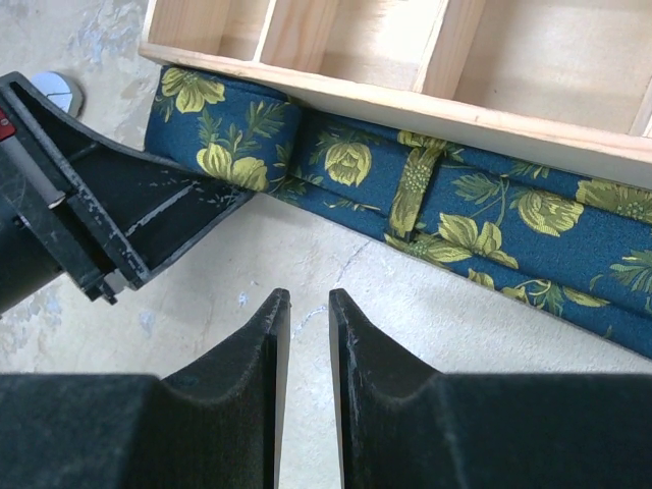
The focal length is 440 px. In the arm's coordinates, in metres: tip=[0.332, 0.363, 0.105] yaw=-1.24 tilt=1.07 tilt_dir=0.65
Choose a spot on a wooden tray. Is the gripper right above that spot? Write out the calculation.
Wooden tray: pixel (579, 86)
Spot straight below the gripper: (392, 294)
Error right in the picture ≈ 0.085 m
Error up in the picture ≈ 0.087 m
Picture right, in the arm's axes = (cos(yaw), sin(yaw)) = (cos(-1.24), sin(-1.24)) = (0.325, -0.946)
Picture up, in the arm's axes = (-sin(yaw), cos(yaw)) = (0.946, 0.325)
Move = error right × picture right + error up × picture up = 0.085 × (0.325, -0.946) + 0.087 × (0.946, 0.325) = (0.110, -0.052) m
Target = tip + move = (0.332, 0.363) + (0.110, -0.052) = (0.442, 0.311) m
Distance to move = √(0.110² + (-0.052)²) = 0.122 m
Lined up (within 0.02 m)? 0.122 ≥ 0.02, so no
